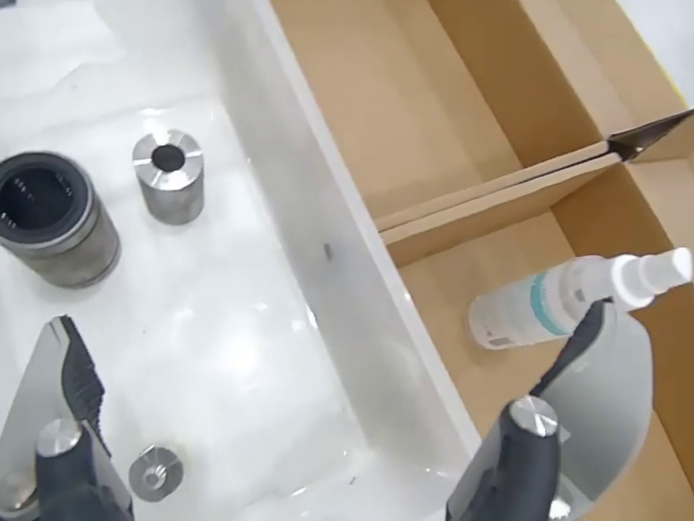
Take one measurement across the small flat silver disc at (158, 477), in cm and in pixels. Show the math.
Actual size ≈ 2.3 cm
Edge pixels: (138, 457), (172, 491)
Size in the image = √((172 − 138)² + (491 − 457)²) = 48 px
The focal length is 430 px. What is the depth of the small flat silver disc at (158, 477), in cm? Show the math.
Depth = focal length × actual size / size in the image = 430 × 2.3 / 48 = 20.6 cm
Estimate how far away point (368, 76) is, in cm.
33.7
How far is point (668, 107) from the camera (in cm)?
42.2
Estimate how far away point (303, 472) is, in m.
0.255
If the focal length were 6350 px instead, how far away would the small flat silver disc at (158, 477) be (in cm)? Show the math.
Depth = focal length × actual size / size in the image = 6350 × 2.3 / 48 = 304.3 cm
